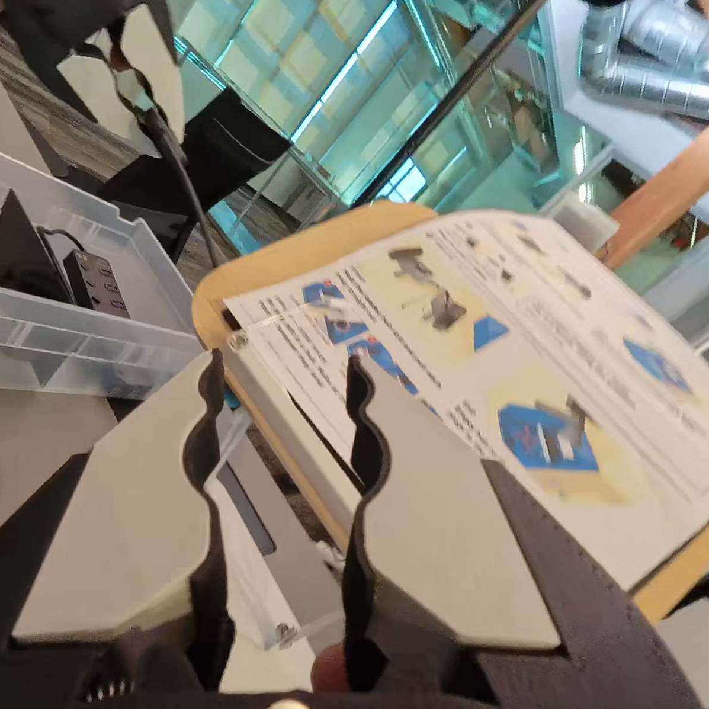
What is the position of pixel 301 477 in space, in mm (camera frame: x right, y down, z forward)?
(-34, 76, 278)

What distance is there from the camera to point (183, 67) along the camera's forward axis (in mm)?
4792

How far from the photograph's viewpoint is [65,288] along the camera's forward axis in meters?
0.380

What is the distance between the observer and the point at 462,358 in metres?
0.351

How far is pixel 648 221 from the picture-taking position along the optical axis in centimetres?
243.6

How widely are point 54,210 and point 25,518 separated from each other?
0.507 metres

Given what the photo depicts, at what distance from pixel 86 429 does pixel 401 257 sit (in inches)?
11.86

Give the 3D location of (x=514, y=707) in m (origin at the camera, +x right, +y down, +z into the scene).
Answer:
(0.018, 0.041, 0.055)

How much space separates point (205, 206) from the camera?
1506mm

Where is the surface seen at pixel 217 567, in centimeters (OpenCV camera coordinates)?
(-2.1, 3.3, 6.8)

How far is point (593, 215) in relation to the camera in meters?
1.487

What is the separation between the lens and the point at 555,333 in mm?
386

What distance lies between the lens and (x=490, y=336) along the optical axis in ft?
1.204

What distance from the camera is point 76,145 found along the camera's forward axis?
307.0cm
